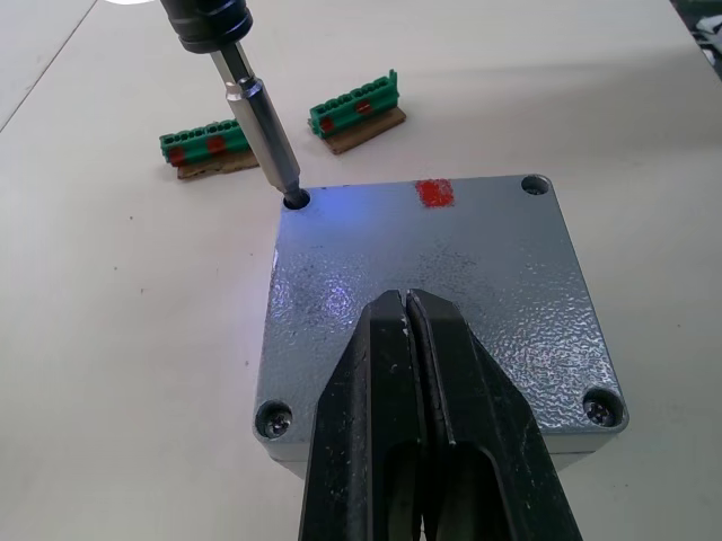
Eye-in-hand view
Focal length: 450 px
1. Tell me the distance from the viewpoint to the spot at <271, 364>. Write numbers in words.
Nine centimetres.
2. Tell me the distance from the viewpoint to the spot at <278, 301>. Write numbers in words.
Ten centimetres.
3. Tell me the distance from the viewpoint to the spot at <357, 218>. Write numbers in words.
Eleven centimetres.
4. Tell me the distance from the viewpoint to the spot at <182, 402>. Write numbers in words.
Fourteen centimetres.
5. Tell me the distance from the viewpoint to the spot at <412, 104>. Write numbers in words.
Twenty-two centimetres.
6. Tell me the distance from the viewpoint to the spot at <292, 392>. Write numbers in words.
Nine centimetres.
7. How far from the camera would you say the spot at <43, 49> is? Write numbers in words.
Twenty-seven centimetres.
